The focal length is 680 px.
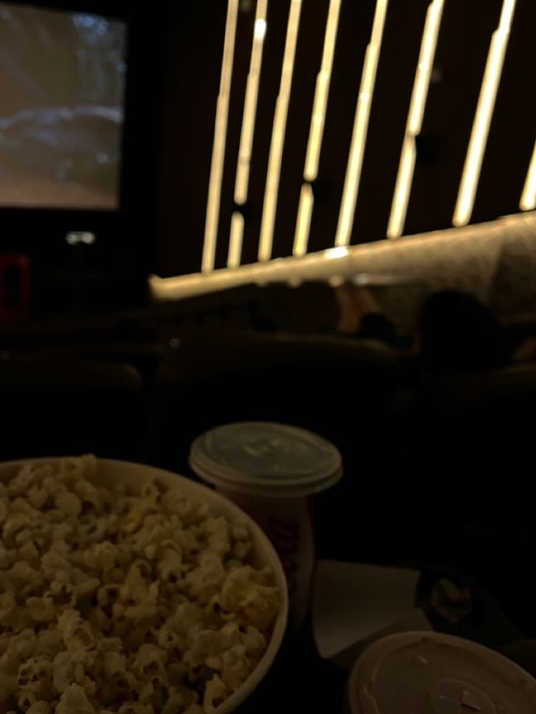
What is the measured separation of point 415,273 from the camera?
9.44ft

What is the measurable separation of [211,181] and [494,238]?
2.86 metres

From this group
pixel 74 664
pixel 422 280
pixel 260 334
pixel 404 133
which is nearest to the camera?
pixel 74 664

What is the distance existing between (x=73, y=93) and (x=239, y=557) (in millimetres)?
4833

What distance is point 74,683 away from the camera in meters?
0.41

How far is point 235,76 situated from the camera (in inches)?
179

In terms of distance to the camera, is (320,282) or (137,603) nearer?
(137,603)

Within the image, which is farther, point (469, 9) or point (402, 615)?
point (469, 9)

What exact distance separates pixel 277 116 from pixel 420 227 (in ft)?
4.94

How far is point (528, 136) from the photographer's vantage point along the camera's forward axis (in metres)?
2.50

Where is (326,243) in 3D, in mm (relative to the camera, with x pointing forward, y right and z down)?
(3875, 331, -648)

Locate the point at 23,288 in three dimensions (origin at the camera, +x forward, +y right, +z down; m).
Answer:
(4.53, -1.65, -0.46)

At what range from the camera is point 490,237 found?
7.88 feet

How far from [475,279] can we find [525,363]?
0.90m

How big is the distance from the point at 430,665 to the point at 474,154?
2712mm

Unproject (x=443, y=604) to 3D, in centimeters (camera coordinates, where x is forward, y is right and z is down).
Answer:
(67, 17, 24)

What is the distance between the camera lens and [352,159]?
11.9ft

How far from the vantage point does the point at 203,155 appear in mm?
4821

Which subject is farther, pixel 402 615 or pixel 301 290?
pixel 301 290

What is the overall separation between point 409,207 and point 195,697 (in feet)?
9.92

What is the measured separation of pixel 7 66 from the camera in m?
4.47

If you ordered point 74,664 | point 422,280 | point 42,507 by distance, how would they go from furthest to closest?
point 422,280 > point 42,507 > point 74,664

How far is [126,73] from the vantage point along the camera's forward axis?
483 cm
